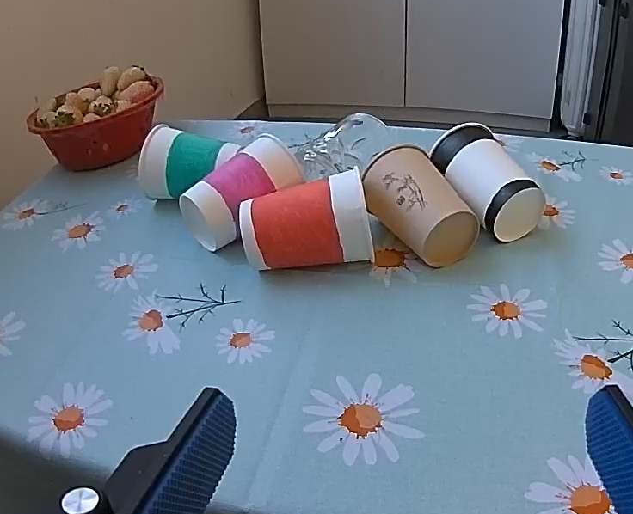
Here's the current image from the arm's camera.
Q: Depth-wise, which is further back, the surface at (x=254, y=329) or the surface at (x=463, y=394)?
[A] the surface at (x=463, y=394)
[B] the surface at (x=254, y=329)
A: B
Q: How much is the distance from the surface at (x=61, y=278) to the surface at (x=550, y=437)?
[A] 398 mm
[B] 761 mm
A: A
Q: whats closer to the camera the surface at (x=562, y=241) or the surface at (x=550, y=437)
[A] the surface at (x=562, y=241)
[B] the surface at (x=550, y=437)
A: B
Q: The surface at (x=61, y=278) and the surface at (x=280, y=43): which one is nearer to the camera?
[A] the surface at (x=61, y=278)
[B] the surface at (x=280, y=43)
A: A
